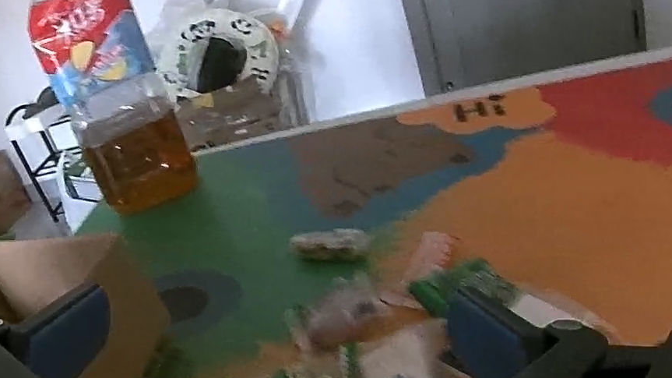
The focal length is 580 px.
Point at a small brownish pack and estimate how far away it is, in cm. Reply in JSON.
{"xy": [329, 244], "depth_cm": 41.8}
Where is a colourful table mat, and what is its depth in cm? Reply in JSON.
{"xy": [610, 199], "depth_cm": 37.3}
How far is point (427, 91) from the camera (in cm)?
205.7
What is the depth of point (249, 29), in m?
1.744
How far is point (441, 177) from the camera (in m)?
0.479
